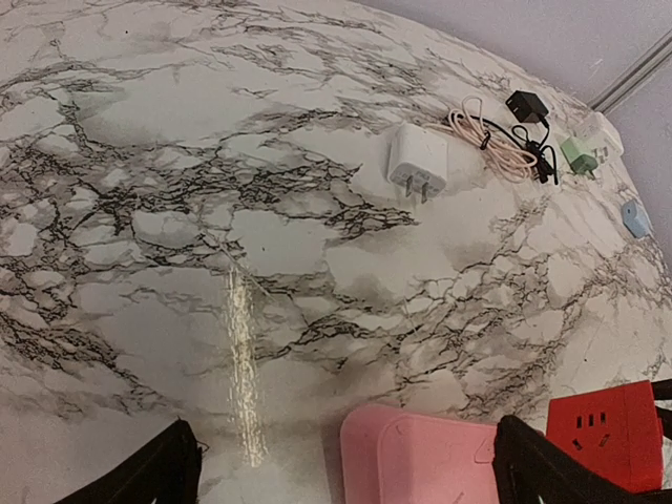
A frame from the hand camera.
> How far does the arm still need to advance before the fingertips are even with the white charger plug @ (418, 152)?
Approx. 18.4 cm
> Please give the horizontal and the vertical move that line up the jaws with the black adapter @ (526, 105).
22.0 cm to the right and 10.5 cm up
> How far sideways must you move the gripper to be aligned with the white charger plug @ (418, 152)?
5.1 cm to the right
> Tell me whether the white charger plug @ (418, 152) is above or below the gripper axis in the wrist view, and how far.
5.6 cm up
